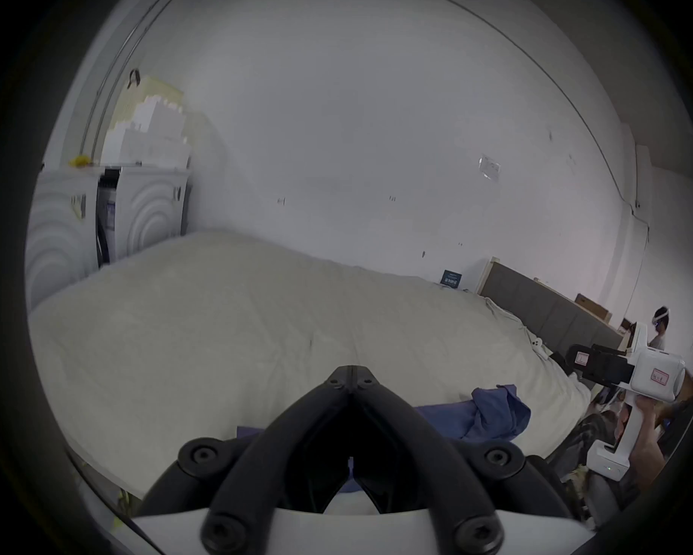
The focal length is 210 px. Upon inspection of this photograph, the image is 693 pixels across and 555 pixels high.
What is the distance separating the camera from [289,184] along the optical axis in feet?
3.82

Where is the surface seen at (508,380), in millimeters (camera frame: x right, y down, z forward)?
(546, 355, 536)

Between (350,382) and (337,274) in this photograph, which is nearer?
(350,382)

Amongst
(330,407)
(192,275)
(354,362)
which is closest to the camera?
(330,407)

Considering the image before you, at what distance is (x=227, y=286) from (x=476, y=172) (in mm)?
1662

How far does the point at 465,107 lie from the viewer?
1052 mm

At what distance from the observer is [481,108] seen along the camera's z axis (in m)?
1.05

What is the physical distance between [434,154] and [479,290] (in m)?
1.09

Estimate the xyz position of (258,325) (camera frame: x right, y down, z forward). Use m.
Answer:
(-0.221, 0.121, 0.502)

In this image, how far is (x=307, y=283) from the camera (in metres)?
0.82

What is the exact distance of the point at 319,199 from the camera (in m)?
1.22

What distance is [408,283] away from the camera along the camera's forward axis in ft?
4.06

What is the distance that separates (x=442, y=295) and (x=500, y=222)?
2.926 ft

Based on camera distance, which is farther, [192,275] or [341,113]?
[341,113]

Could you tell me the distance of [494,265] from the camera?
138.6cm

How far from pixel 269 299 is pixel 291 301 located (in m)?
0.07

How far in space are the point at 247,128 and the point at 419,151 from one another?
1.09 m

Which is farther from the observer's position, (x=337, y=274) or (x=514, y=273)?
(x=514, y=273)

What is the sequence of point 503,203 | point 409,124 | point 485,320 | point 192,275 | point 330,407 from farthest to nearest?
1. point 503,203
2. point 409,124
3. point 485,320
4. point 192,275
5. point 330,407

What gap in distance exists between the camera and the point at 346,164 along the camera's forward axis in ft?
3.81

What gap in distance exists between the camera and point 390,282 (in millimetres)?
1150

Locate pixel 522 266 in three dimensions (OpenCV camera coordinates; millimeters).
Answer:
(1670, -94, 1583)

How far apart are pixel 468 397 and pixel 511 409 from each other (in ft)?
0.41
